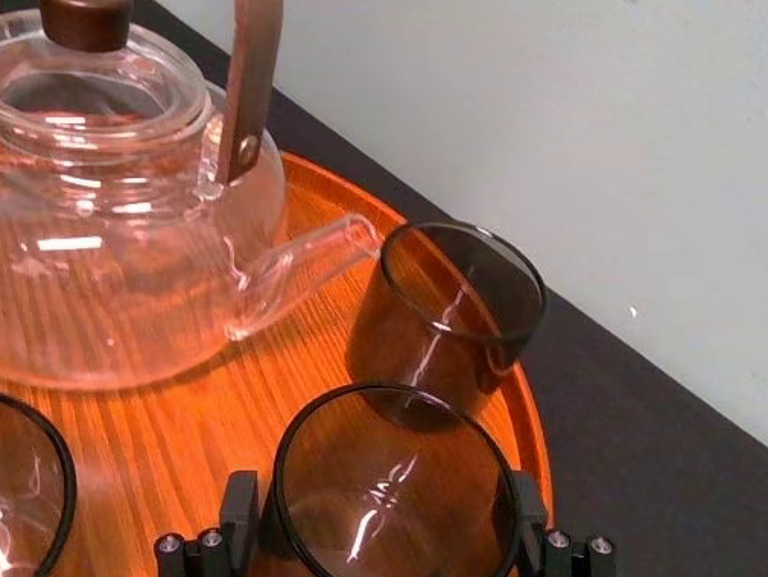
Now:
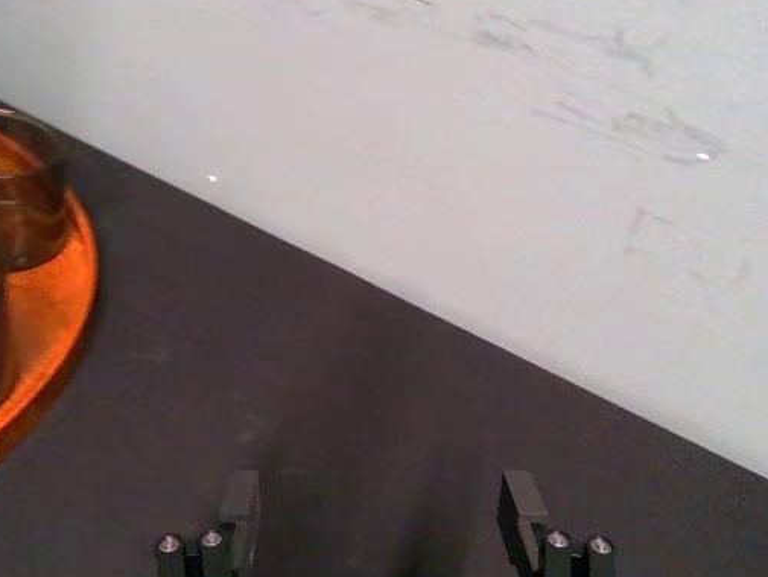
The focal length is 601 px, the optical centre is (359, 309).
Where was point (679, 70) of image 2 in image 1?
out of view
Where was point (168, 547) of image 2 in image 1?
on the gripper
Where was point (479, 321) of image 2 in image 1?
out of view
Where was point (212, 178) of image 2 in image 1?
[633, 312]
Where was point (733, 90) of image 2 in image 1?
out of view
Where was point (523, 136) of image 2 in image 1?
out of view
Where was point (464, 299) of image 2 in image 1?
out of view
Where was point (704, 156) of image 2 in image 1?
out of view
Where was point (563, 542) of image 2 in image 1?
on the gripper
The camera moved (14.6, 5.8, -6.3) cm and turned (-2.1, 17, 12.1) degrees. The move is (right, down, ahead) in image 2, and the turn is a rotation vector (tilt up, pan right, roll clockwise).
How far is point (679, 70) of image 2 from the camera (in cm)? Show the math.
In image 1: out of view, so can't triangulate
Estimated depth ≈ 28.5 cm
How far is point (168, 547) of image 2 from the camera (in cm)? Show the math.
In image 1: it moves with the camera, so can't triangulate
Estimated depth ≈ 15.0 cm
